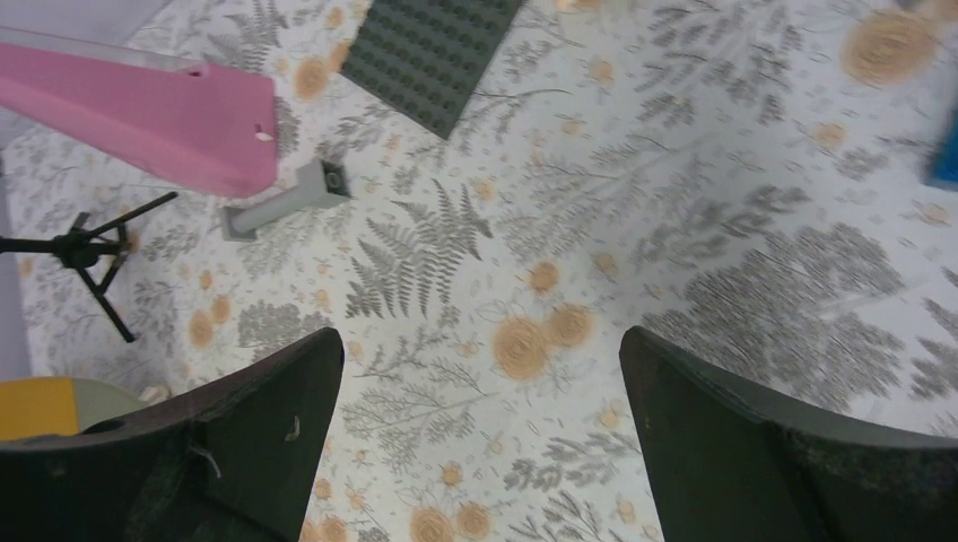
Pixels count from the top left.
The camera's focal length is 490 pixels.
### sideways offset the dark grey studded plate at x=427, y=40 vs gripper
left by 4.4 centimeters

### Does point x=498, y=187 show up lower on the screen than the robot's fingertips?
no

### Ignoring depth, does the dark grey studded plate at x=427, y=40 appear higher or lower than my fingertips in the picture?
higher

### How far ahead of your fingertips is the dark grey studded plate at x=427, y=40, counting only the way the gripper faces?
30.6 centimeters

